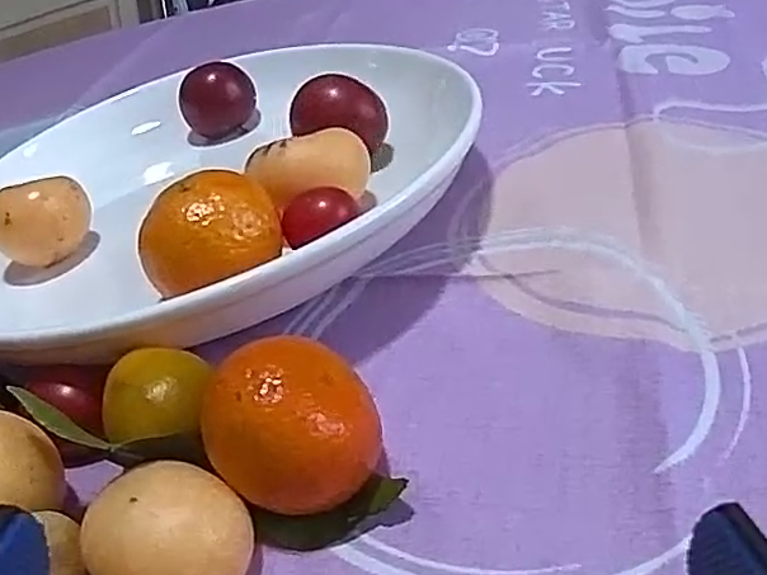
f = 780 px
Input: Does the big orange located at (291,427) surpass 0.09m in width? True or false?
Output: false
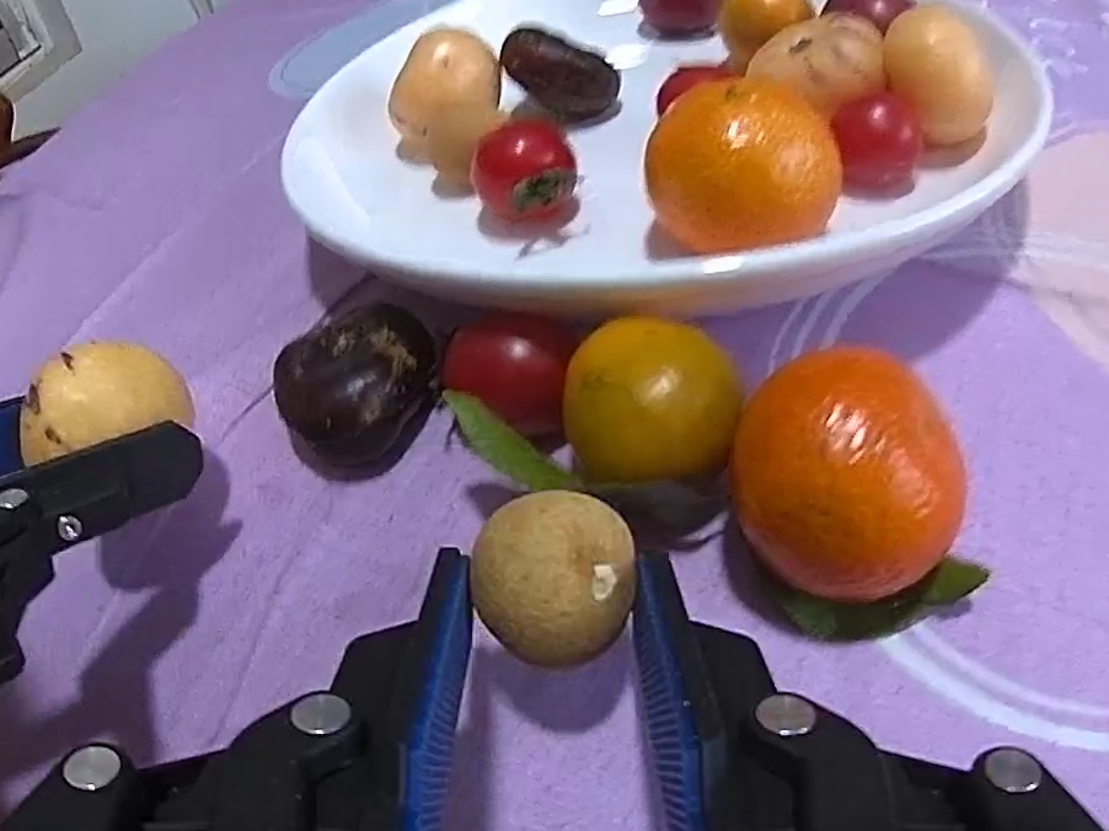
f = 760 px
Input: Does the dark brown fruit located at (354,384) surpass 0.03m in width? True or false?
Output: true
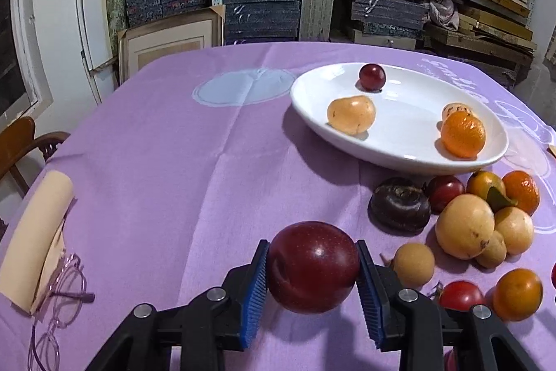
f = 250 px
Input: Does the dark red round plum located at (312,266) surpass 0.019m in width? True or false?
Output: true
